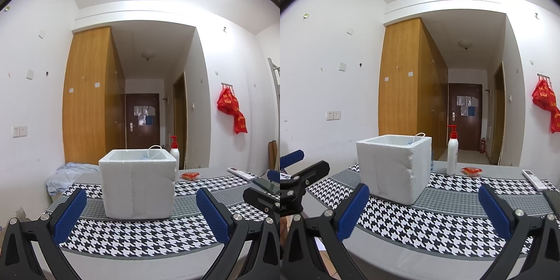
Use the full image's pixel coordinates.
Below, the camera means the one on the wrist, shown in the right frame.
Hey, which is nearer the camera, the spot at 486,187 or the small red packet at 471,171?
spot at 486,187
What's the camera's distance to the spot at 490,173 (centimetres)?
50.9
What distance separates the spot at 466,65 from the camera (centimetres)?
325.8
Any idea how far the small red packet at 471,171 is from the spot at 490,173 (centimetres)?
10.6
Q: distance between the spot at 486,187 and the spot at 482,240 (centimetres)?
19.7
